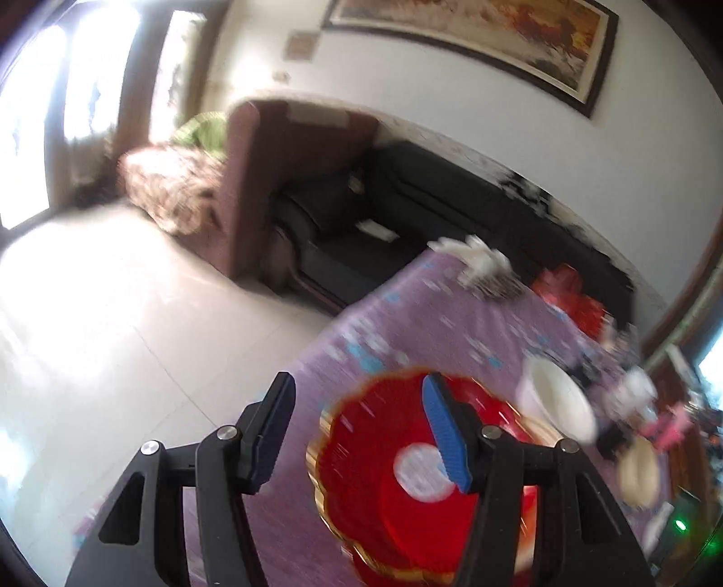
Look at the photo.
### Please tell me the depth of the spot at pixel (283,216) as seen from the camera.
118.7 cm from the camera.

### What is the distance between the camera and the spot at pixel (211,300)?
Roughly 123.0 cm.

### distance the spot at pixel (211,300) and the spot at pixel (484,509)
roughly 140.7 cm

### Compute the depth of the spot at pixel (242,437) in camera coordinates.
The depth is 7.0 cm.

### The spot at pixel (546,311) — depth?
Somewhere near 56.2 cm.

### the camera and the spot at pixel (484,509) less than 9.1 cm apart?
Yes.

